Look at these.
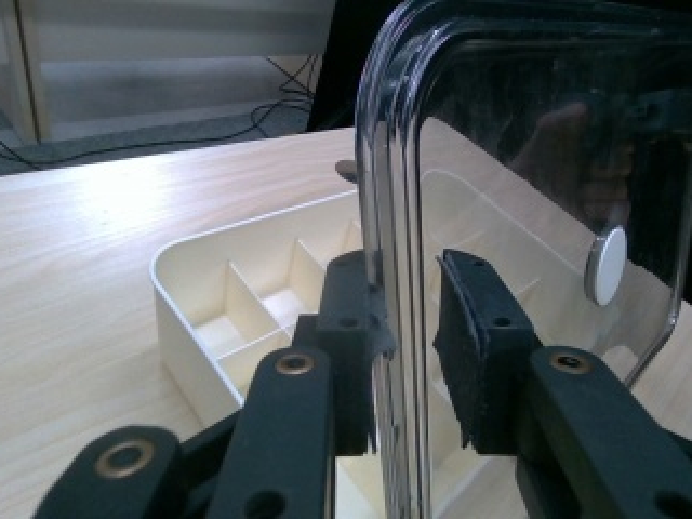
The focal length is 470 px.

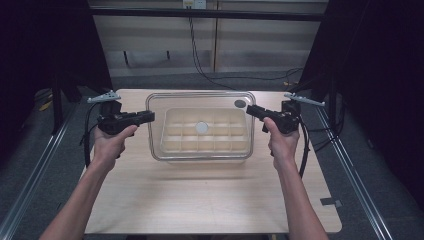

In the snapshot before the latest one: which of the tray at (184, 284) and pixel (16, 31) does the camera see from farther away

pixel (16, 31)

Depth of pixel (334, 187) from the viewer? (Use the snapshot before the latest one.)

Roughly 50.5 cm from the viewpoint.

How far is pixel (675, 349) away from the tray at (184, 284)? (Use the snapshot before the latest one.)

About 48.5 cm, straight-line.

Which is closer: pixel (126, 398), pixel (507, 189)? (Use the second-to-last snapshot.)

Pixel (507, 189) is closer to the camera.

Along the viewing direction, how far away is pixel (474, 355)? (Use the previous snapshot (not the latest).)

About 7.9 cm from the camera.

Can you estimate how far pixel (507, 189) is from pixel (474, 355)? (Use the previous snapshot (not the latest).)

About 13.0 cm, straight-line.

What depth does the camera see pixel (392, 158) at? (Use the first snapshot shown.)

It's about 8.9 cm away.

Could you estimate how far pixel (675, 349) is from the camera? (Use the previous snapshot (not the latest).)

It's roughly 47.5 cm from the lens.

